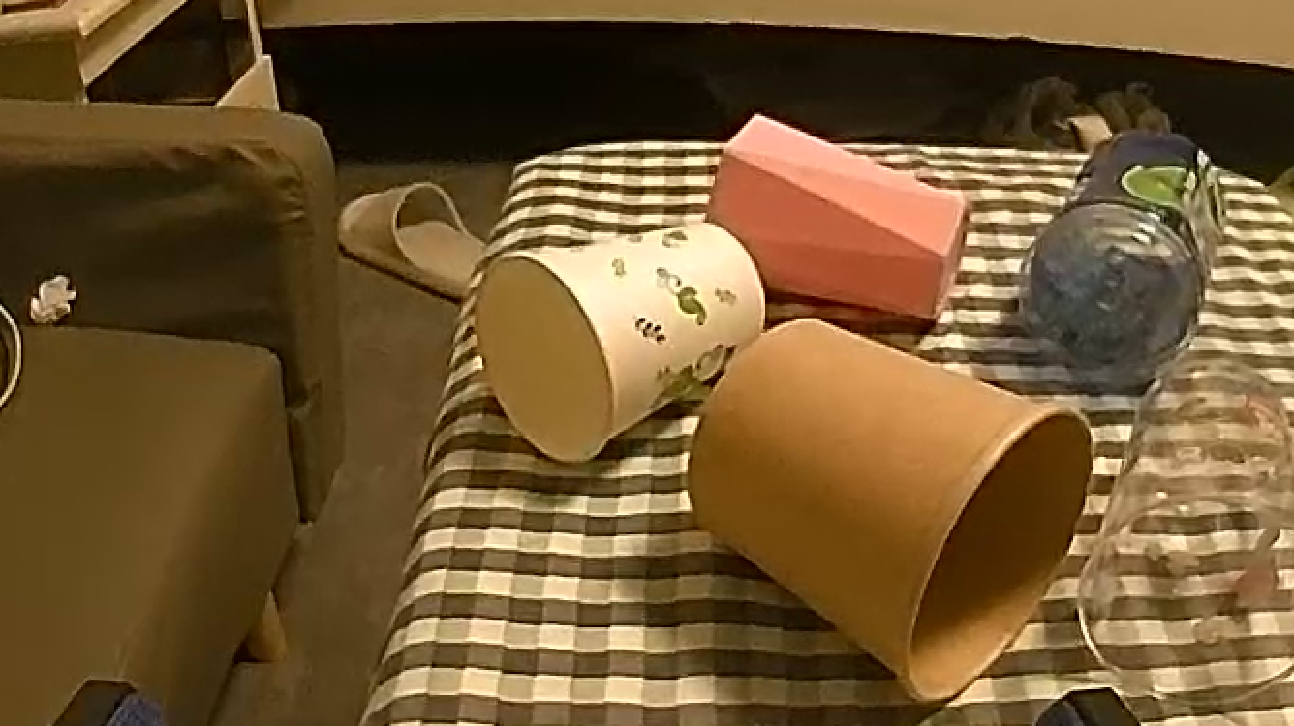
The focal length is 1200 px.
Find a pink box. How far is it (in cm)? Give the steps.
Position in the image: (837, 217)
Edge pixels: (713, 184), (954, 275)
Apparent span = √((954 - 713)² + (275 - 184)²) = 258 px
Real span ≈ 10.1 cm
Distance = focal length · real span / apparent span = 1200 · 10.1 / 258 = 47.0 cm
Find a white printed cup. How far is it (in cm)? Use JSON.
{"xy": [615, 330], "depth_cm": 37.3}
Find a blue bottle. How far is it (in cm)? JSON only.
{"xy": [1118, 262], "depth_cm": 41.3}
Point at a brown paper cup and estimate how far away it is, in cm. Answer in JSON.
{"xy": [886, 494], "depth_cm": 29.3}
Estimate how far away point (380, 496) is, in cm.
114.2
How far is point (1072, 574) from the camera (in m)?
0.360
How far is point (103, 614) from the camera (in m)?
0.640
